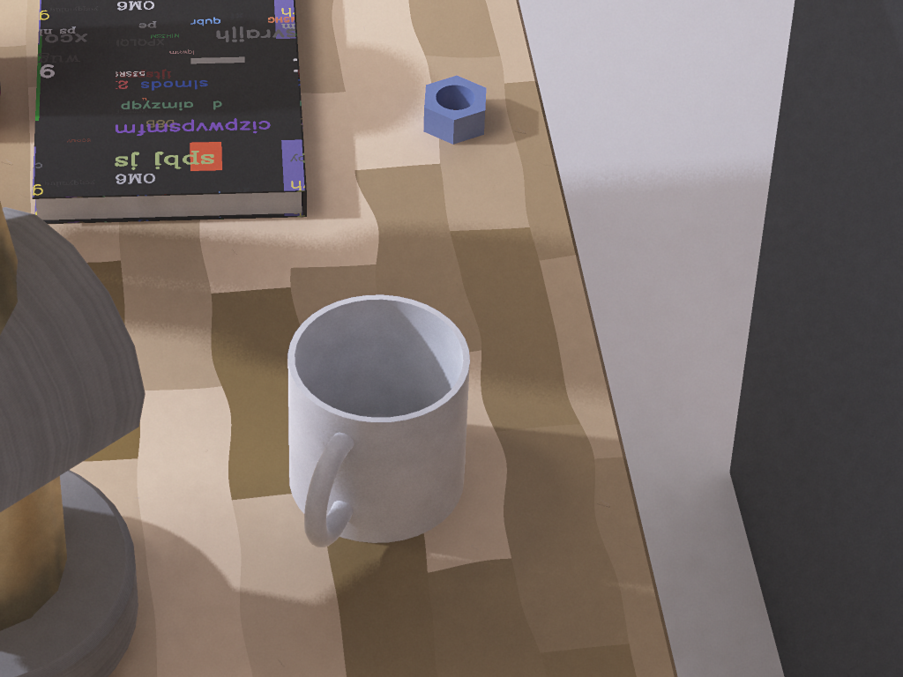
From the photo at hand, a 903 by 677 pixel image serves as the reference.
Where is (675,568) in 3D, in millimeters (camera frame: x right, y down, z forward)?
(183, 188, 2446)

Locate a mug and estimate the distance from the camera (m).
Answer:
(371, 455), 1.326 m

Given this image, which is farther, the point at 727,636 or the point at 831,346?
the point at 727,636

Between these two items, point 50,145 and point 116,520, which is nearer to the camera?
point 116,520

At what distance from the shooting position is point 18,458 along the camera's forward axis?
1196 mm

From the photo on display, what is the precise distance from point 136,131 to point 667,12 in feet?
4.923

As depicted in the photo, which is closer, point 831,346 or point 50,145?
point 50,145

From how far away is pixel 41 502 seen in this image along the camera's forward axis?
124.9cm

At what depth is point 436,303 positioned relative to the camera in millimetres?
1482

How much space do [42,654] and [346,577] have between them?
6.02 inches

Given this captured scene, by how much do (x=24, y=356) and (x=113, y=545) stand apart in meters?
0.152

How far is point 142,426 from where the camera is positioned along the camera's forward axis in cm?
141.5

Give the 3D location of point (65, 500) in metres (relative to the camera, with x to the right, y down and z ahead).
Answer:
(-0.172, 0.072, 1.332)

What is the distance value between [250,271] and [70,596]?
0.846ft

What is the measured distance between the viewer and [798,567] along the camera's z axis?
229.1 cm

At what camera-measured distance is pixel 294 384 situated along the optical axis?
1330 millimetres

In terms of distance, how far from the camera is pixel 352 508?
135.2cm

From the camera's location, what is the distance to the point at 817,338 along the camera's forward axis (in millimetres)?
2180
